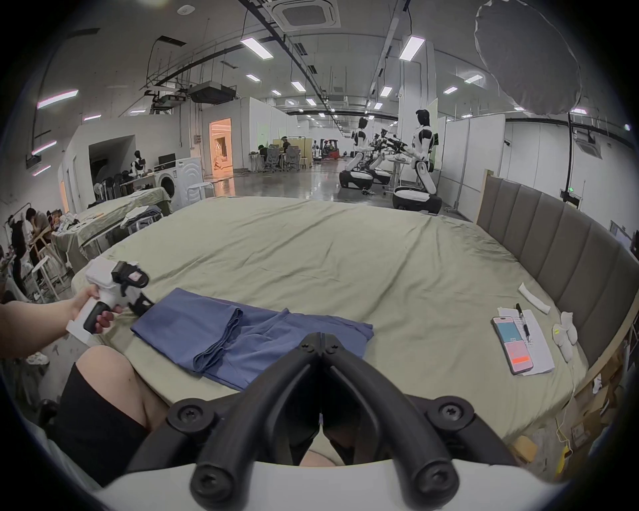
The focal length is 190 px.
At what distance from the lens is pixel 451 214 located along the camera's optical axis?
2.826 meters

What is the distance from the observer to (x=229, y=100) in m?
5.271

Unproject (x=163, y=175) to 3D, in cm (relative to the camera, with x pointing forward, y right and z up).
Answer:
(202.2, -232.2, 119.9)

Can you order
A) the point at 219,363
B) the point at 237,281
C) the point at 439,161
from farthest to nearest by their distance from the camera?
1. the point at 439,161
2. the point at 237,281
3. the point at 219,363

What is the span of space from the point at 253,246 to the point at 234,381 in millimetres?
441

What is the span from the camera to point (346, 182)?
383.7 cm

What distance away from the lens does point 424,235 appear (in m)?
0.738

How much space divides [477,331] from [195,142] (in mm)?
9098

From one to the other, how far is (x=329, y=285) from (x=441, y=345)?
0.282m

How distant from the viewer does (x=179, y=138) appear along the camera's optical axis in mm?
5307

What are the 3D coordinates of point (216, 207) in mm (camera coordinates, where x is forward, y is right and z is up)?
(1030, -634, 296)

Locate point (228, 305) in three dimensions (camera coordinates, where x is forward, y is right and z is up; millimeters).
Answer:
(358, -189, -103)

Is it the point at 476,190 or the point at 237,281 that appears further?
the point at 476,190

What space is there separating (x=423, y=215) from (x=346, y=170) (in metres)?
3.251

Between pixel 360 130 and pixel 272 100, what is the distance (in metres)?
6.241

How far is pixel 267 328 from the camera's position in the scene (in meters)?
0.321

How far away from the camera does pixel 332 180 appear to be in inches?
194.68

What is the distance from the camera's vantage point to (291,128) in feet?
22.971

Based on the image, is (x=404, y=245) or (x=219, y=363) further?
(x=404, y=245)

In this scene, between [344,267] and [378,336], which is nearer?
[378,336]

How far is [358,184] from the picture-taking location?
3765mm

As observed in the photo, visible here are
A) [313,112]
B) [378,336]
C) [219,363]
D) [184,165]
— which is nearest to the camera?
[219,363]

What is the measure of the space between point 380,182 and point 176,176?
4627 mm
